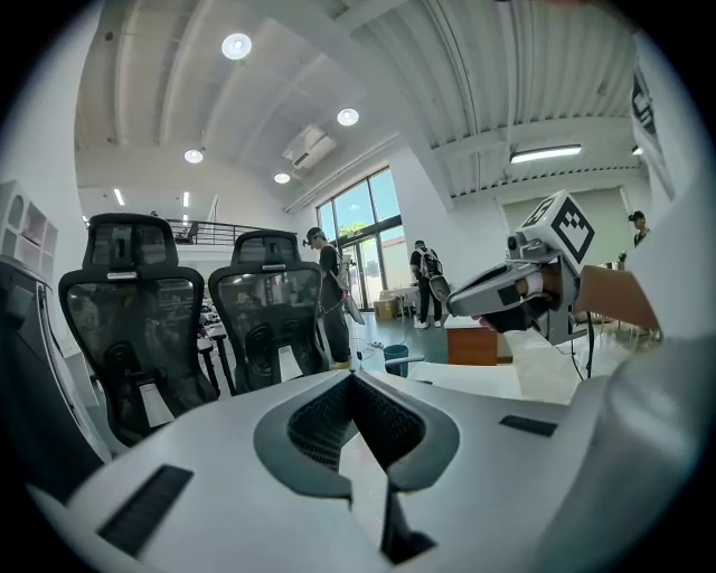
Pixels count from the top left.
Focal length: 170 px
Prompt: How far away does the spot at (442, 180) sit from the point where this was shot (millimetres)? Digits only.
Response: 2320

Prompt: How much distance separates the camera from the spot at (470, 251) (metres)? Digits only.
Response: 3.276

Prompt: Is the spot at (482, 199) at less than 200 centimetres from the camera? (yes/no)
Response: No.

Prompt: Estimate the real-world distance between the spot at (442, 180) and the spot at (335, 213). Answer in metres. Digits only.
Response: 4.069

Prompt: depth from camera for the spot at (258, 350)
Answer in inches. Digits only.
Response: 26.8

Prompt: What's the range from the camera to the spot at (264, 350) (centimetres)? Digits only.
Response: 68.7

